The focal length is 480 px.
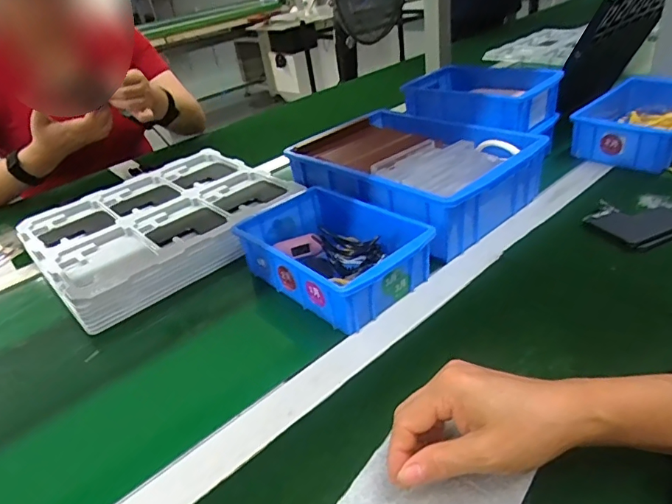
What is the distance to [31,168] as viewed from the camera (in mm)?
790

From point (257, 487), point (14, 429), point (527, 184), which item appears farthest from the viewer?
point (527, 184)

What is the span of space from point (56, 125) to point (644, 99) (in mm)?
1018

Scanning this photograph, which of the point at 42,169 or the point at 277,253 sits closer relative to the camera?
the point at 277,253

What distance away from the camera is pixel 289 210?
59.2 centimetres

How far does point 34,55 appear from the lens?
33.59 inches

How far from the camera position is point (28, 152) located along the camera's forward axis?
774mm

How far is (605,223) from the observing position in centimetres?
56.8

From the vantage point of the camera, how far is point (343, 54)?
1.56m

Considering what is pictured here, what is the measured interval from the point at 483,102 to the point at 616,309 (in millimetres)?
343

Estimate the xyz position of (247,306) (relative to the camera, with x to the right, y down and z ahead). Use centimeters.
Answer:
(-10.2, 6.3, 55.7)

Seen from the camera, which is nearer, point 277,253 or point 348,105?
point 277,253

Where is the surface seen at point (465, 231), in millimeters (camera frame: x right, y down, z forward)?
(147, -23, 547)

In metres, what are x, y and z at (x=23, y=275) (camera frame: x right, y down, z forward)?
(-0.411, 0.031, 0.633)

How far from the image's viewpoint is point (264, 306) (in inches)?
22.29

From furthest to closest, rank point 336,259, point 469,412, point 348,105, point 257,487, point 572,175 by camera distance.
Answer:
point 348,105 → point 572,175 → point 336,259 → point 257,487 → point 469,412

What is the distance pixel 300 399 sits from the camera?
40.1 centimetres

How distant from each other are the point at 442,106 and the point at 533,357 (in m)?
0.42

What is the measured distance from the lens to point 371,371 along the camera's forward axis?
42.5 centimetres

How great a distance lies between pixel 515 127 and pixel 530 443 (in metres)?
0.47

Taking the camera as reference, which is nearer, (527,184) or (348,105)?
(527,184)

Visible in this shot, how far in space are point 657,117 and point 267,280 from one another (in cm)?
75.4

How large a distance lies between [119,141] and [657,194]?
1.04 meters
